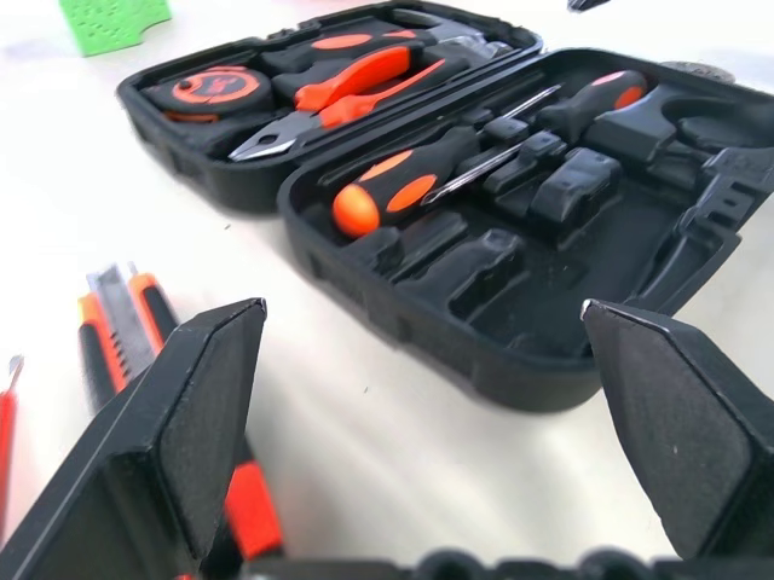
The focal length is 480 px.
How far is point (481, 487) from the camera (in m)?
0.133
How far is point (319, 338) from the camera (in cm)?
17.6
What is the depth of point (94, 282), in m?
0.173
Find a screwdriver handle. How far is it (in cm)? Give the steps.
Location: (388, 192)
Opposite edges: (392, 157), (420, 198)
Span in pixels = √((420 - 392)² + (198 - 157)²) = 50 px
Real span ≈ 2.2 cm
Depth = focal length · real span / span in pixels = 480 · 2.2 / 50 = 21.1 cm
